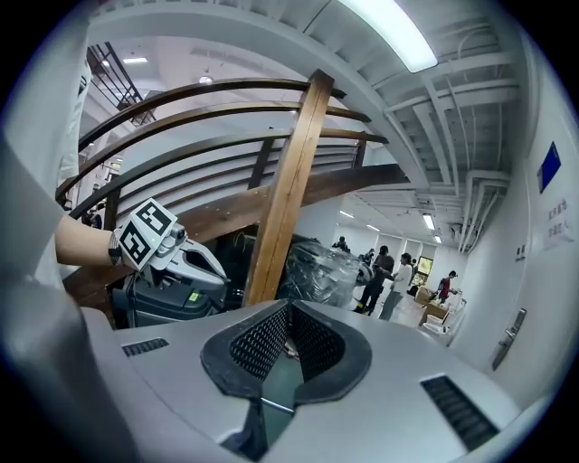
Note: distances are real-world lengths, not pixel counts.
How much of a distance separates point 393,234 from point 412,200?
266.6cm

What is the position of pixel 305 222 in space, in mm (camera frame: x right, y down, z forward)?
(268, -208, 2384)

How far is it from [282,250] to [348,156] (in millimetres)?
3012

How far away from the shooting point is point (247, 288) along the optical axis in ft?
2.414

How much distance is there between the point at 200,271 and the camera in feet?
0.681

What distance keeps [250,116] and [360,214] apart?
4032 mm

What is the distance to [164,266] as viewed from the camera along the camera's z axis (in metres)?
0.172

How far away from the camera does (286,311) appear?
99 mm

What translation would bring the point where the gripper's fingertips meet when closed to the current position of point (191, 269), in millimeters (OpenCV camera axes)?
(-160, 8, 92)

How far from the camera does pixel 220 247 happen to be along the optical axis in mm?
1214

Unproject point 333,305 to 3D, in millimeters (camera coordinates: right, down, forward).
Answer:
(399, 659, 1147)

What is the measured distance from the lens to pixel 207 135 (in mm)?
1507

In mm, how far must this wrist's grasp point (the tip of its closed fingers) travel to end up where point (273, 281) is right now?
662

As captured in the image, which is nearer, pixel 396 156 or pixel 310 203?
pixel 310 203

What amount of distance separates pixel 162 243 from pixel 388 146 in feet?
6.268

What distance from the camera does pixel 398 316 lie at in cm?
249.8

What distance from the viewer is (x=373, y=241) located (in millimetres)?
4714

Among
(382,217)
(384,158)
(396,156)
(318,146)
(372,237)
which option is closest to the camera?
(396,156)

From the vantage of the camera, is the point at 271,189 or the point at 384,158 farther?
the point at 384,158

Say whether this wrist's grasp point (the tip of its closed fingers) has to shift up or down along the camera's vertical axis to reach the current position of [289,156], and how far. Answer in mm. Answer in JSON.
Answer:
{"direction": "up", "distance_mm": 447}

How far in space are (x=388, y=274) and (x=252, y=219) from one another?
122.23 inches

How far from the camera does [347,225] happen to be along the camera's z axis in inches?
171.04

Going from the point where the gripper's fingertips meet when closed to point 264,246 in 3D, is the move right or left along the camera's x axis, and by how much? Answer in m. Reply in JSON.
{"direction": "left", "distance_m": 0.120}

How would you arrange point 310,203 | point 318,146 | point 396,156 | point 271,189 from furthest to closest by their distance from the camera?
point 318,146 > point 396,156 > point 310,203 > point 271,189

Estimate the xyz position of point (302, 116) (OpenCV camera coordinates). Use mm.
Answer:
(71, -664, 629)

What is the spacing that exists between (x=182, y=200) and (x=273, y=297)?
182.1 cm

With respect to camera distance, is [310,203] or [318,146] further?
[318,146]
